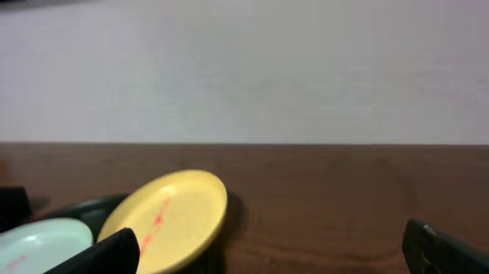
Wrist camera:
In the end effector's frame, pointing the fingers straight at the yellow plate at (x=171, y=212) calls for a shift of 14 cm to the left and 18 cm down.
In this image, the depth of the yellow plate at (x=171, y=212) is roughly 40 cm.
